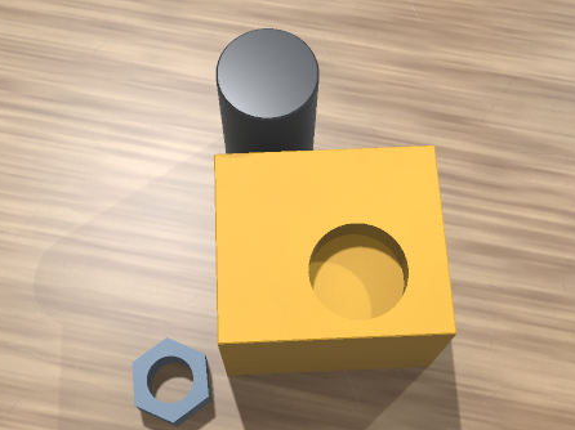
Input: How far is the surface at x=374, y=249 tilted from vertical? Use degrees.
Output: 89
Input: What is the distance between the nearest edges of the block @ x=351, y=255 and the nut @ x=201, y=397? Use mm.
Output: 8
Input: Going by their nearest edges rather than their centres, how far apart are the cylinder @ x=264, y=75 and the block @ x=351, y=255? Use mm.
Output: 8
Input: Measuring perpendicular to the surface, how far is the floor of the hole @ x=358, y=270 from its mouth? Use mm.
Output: 15
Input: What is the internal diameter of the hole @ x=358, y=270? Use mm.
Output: 40
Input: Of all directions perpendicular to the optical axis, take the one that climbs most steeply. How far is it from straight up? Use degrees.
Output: 71
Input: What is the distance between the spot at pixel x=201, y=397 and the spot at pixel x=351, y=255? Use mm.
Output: 91
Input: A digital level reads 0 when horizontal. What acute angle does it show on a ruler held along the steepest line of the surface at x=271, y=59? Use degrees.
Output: 0
